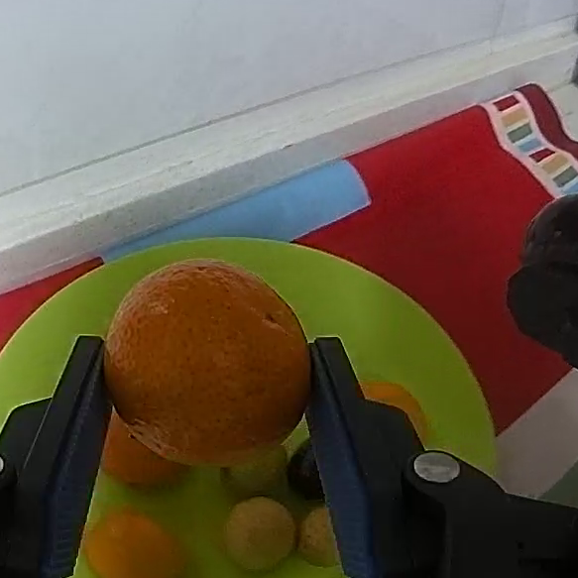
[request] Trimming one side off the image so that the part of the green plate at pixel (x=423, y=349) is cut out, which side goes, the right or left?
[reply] right
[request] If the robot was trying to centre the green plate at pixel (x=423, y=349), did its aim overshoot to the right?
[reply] no
